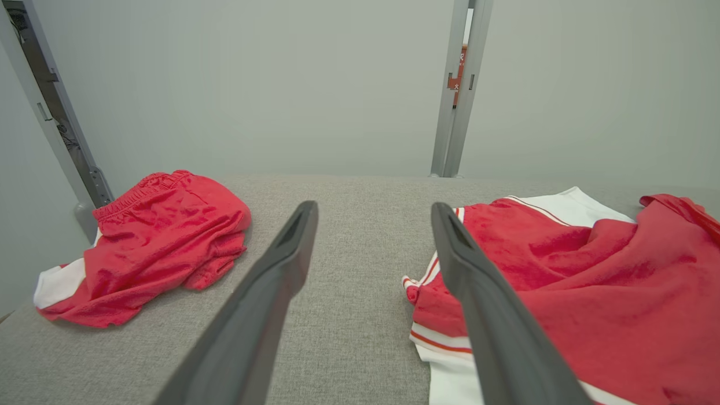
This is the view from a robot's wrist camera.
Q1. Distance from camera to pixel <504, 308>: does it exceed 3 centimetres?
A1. Yes.

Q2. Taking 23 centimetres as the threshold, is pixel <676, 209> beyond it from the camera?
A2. Yes.

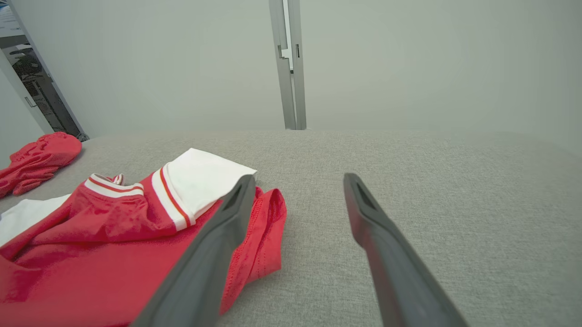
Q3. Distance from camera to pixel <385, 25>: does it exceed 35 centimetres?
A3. Yes.

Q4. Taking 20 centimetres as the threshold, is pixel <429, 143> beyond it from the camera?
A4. Yes.

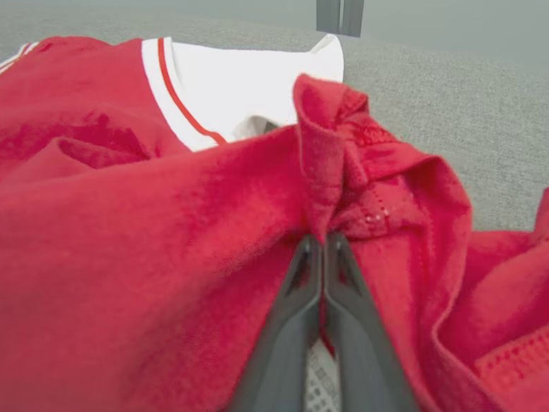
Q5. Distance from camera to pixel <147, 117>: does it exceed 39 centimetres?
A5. No.

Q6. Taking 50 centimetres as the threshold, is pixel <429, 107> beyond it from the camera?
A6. No.

